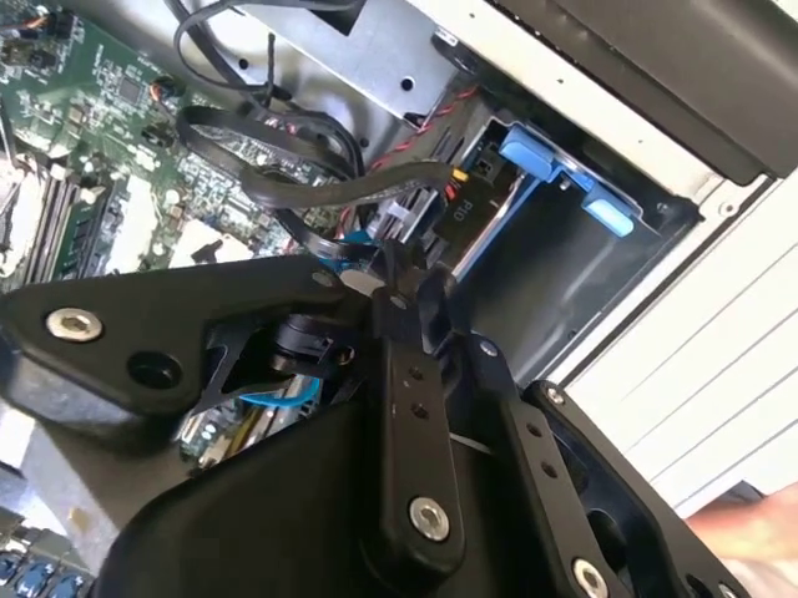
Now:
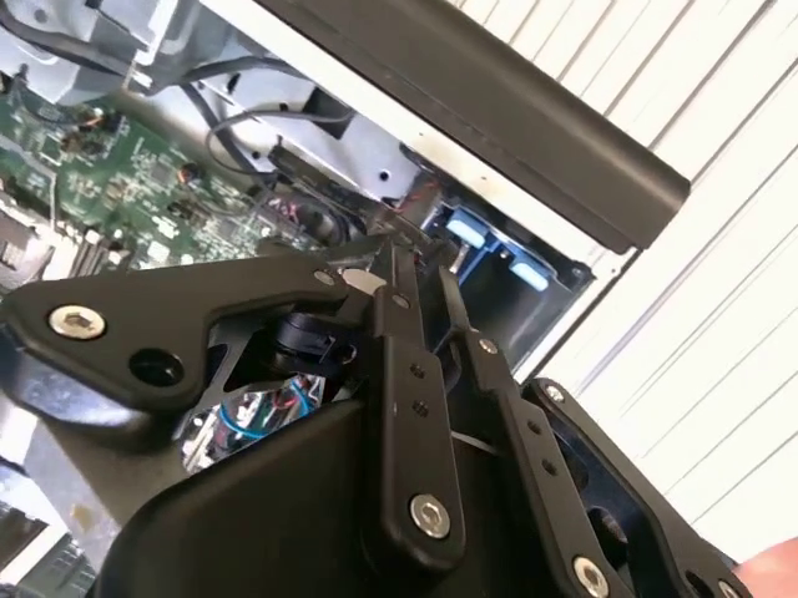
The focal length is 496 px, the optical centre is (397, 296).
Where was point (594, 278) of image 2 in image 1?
[701, 219]
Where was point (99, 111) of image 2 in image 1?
[42, 9]
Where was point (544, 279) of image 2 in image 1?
[628, 221]
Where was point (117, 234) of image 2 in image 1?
[88, 168]
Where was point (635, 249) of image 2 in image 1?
[765, 178]
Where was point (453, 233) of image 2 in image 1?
[506, 160]
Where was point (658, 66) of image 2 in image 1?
out of view
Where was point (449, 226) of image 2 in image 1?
[502, 150]
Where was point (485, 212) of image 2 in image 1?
[555, 129]
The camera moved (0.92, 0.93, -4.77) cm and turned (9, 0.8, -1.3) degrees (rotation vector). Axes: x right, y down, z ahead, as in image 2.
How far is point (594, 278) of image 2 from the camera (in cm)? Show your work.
Same point in image 1: (701, 219)
Lens distortion: small
With the camera's turn undone = (701, 219) rotated by (-9, -0.8, 1.3) degrees = (689, 305)
Shift in x = 689 - 594 = 95 px
Pixels from centre = 689 - 397 = 292 px
Depth = (focal length * move right - pixels from centre * move ahead) / shift = (496 * 0.92 - 292 * (-4.77)) / 95 = (456.32 - (-1392.84)) / 95 = 1849.16 / 95 = 19.5 cm
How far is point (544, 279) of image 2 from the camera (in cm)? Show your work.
Same point in image 1: (628, 221)
Lens distortion: small
With the camera's turn undone = (628, 221) rotated by (-9, -0.8, 1.3) degrees = (618, 305)
Shift in x = 618 - 544 = 74 px
Pixels from centre = 618 - 397 = 221 px
Depth = (focal length * move right - pixels from centre * move ahead) / shift = (496 * 0.92 - 221 * (-4.77)) / 74 = (456.32 - (-1054.17)) / 74 = 1510.49 / 74 = 20.4 cm
